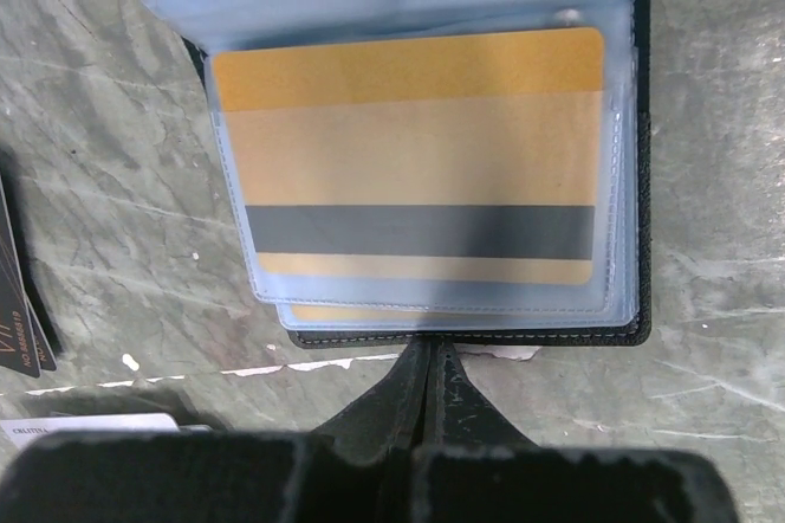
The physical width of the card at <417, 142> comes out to 53 mm.
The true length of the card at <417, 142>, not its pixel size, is 83 mm.
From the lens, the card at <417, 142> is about 111 mm away.
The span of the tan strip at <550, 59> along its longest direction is 83 mm.
